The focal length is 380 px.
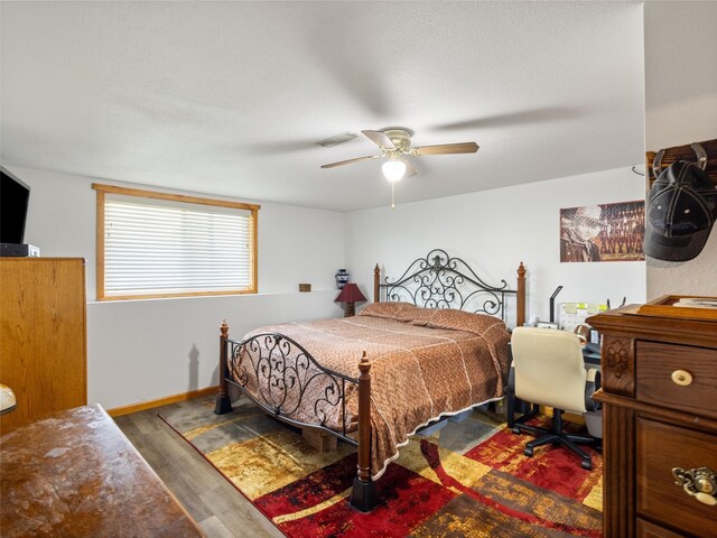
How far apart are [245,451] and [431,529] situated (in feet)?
5.11

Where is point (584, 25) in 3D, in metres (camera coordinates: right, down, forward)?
(0.84, -0.90, 1.41)

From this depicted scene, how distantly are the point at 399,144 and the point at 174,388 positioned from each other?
343 centimetres

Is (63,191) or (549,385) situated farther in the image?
(63,191)

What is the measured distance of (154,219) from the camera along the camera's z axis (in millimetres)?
4145

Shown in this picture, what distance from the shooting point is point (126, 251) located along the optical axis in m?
3.96

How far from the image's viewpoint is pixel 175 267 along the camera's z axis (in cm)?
431

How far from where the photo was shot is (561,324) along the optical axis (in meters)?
3.61

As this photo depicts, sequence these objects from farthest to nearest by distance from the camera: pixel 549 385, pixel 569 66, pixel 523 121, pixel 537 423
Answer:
pixel 537 423 → pixel 549 385 → pixel 523 121 → pixel 569 66

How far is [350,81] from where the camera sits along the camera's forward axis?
1812mm

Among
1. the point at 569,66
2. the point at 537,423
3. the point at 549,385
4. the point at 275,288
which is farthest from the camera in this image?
the point at 275,288

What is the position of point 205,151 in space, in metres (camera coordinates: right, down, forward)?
(-1.17, -0.90, 2.90)

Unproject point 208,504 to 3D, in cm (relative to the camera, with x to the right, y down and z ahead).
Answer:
(-91, 144, 231)

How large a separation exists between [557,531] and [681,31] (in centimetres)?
233

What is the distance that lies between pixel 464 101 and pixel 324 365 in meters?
1.99

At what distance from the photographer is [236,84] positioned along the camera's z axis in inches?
73.0

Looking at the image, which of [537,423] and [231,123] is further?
[537,423]

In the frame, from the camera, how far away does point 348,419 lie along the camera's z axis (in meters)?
2.46

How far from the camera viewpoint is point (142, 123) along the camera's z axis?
2342 mm

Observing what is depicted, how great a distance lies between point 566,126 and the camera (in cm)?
238

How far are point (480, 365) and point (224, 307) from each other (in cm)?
288

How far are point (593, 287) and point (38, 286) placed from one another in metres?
4.12

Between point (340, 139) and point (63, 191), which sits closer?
point (340, 139)
